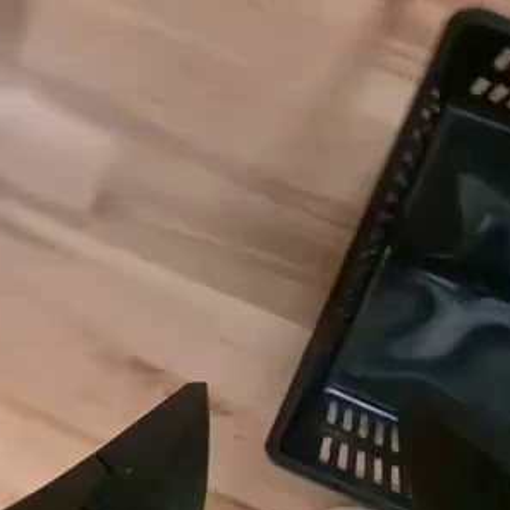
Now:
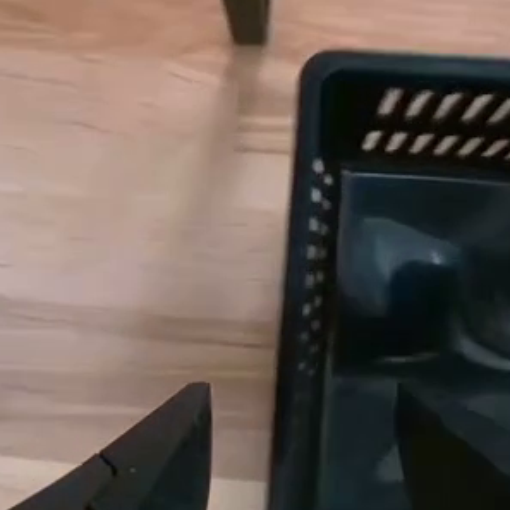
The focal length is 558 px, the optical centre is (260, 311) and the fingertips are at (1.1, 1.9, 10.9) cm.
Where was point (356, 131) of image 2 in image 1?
[470, 74]
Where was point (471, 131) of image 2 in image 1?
out of view
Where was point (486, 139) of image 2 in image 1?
out of view
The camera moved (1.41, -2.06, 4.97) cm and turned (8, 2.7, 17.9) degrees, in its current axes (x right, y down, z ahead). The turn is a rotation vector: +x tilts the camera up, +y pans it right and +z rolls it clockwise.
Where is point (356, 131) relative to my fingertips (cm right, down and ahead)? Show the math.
Same point in image 1: (470, 74)
Lens distortion: small
Without the rotation = (470, 74) rotated by (-8, -2.7, -17.9) degrees = (365, 118)
Shift in y = 118 - 131 = -13 px
Pixels from centre = 118 - 311 = -193 px
Depth = (focal length * move down - pixels from centre * move ahead) / shift = (558 * (-2.06) - (-193) * 4.97) / (-13) = (-1149.48 - (-959.21)) / (-13) = -190.27 / (-13) = 14.6 cm
Right of the camera = (x - centre x) * depth / focal length = (356 - 260) * 14.6 / 558 = 2.5 cm
Down from the camera = (y - centre y) * depth / focal length = (131 - 311) * 14.6 / 558 = -4.7 cm
From the fingertips = (right, down, depth) - fingertips = (2.5, -4.7, 14.6) - (1.1, 1.9, 10.9) = (1.4, -6.6, 3.7) cm
If I closed now, would that point be between the fingertips? no
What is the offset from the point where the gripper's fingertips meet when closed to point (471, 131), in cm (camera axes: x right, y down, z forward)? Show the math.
Same point in image 1: out of view, so can't triangulate
Depth: about 14.3 cm
Right of the camera = (x - centre x) * depth / focal length = (471 - 260) * 14.3 / 558 = 5.4 cm
Down from the camera = (y - centre y) * depth / focal length = (131 - 311) * 14.3 / 558 = -4.6 cm
From the fingertips = (right, down, depth) - fingertips = (5.4, -4.6, 14.3) - (1.1, 1.9, 10.9) = (4.3, -6.5, 3.4) cm
If I closed now, would that point be between the fingertips? no
